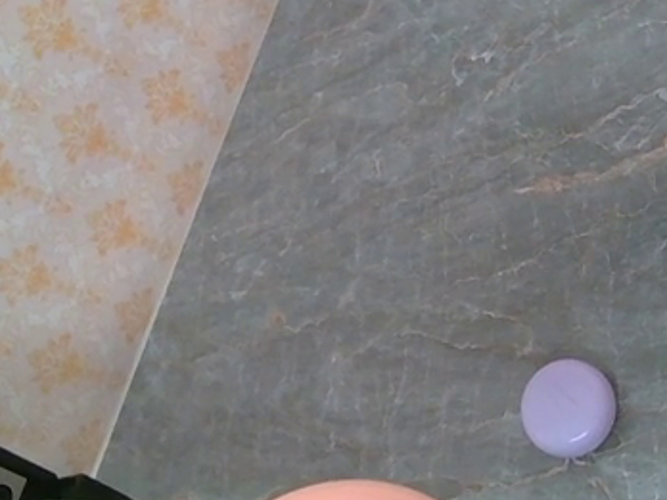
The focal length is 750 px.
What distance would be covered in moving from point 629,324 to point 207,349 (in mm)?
366

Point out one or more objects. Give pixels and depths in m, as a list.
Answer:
- shut lilac case (568, 407): 0.357 m

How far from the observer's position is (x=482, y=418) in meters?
0.414

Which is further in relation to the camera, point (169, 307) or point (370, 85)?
point (169, 307)

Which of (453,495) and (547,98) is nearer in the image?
(453,495)

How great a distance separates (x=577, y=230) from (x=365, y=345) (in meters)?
0.164

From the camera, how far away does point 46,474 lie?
0.180 m

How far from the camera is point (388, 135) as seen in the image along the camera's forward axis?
0.564 meters

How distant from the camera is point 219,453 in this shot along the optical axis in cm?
56.9

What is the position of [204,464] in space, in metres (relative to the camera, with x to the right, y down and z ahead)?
(-0.098, 0.165, 0.578)

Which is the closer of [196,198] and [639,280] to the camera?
[639,280]

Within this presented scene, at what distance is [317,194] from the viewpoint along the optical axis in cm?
60.1

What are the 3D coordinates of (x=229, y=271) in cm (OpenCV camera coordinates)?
(-8.7, 1.9, 64.9)

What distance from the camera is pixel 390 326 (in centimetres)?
49.1

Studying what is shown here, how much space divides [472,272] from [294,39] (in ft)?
1.155

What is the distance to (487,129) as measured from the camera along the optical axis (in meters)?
0.492

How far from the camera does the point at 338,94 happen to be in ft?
2.061

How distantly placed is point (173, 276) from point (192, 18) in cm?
27.7
